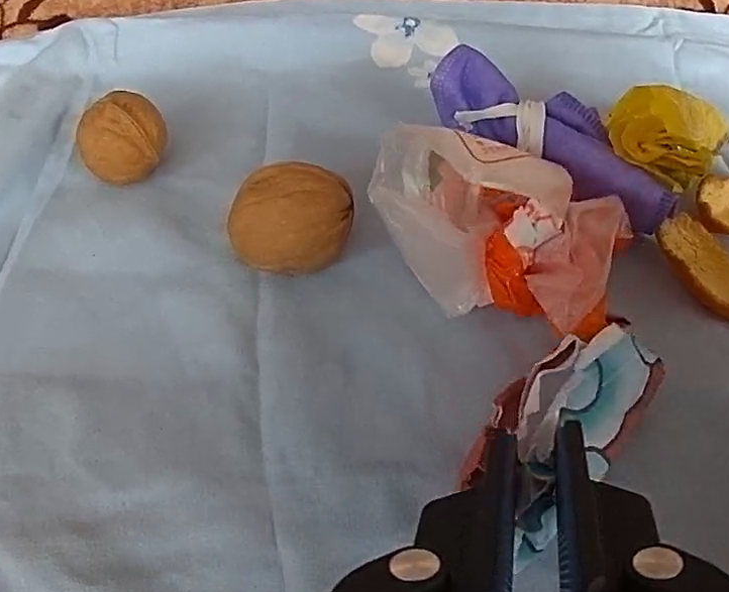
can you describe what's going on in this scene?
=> a black gripper is reaching in from the bottom, with its jaws at a crumpled, colourful wrapper on a light blue cloth. two whole walnuts sit on the left, and on the right there's a crumpled plastic bag, a tied purple roll, a yellow crumpled item and some brown curved pieces at the edge.
Which sits further from the lens, the spot at pixel (113, 25) or the spot at pixel (643, 304)?
=> the spot at pixel (113, 25)
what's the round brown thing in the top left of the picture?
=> a walnut
Please tell me the depth of the crumpled colourful wrapper at (593, 387) as seen from the camera. A rough figure will do. Write numbers in words.
=> thirteen centimetres
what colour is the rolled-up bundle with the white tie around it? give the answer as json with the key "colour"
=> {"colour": "purple"}
Tell me how far into the scene the spot at pixel (155, 579) sits, measured from the camera. A rough figure will do. Write numbers in words.
=> fourteen centimetres
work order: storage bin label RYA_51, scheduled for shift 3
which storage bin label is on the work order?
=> the storage bin label is RYA_51.
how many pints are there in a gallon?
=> 8 pints
Camera-to-light blue cloth at (128, 428) range? A rough figure will do. Write numbers in words.
=> sixteen centimetres
